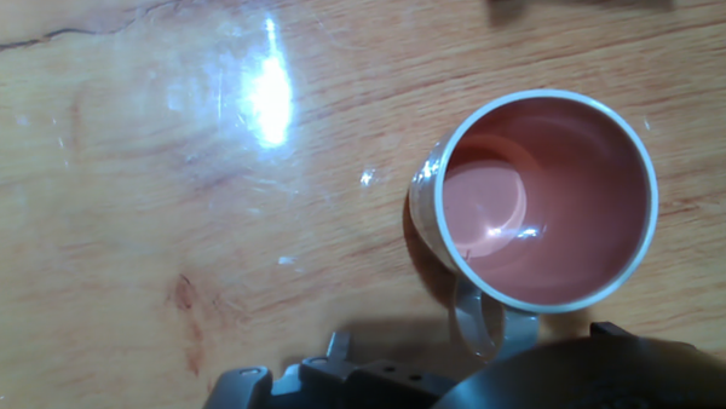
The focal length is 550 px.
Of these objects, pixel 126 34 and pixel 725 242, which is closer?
pixel 126 34

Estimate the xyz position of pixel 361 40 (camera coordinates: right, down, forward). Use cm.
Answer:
(-0.1, -8.7, 29.2)

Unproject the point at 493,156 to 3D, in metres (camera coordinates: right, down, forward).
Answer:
(0.069, -0.026, 0.291)

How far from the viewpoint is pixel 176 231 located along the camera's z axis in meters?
0.281

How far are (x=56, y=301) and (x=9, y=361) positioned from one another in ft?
0.119

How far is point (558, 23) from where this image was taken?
305 millimetres

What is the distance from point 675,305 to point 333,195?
0.676 feet

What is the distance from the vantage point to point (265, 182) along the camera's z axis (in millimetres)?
286

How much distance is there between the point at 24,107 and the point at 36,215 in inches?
2.11

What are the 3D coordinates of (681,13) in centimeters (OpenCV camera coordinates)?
(18.4, -11.0, 31.3)

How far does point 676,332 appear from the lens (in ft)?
1.022

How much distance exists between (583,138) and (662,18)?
0.146m

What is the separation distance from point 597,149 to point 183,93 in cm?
19.9

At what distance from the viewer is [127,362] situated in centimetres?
27.8

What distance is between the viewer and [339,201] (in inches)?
11.43

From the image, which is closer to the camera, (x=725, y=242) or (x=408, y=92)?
(x=408, y=92)

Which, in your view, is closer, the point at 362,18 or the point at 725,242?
the point at 362,18

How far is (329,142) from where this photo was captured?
29.0 cm

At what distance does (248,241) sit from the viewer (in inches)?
11.20

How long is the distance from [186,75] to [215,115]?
25 millimetres

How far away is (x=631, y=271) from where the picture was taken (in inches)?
7.85
